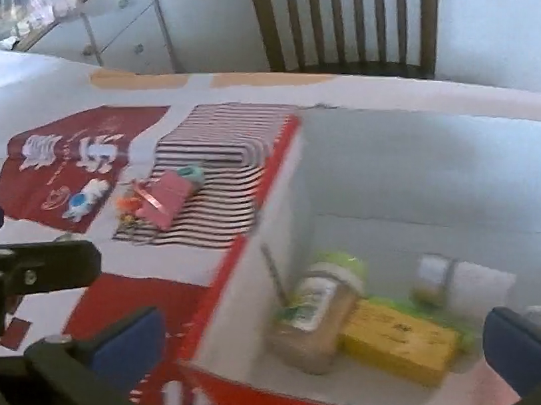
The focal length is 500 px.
Q: If you listed the objects in the order a Hebrew reader scans a line, which comes first, the yellow packet at pixel (400,341) or the jar?
A: the yellow packet
Q: Spin the picture half a turn in its own plane. Which side of the yellow packet at pixel (400,341) is the jar on then, left or right?
A: right
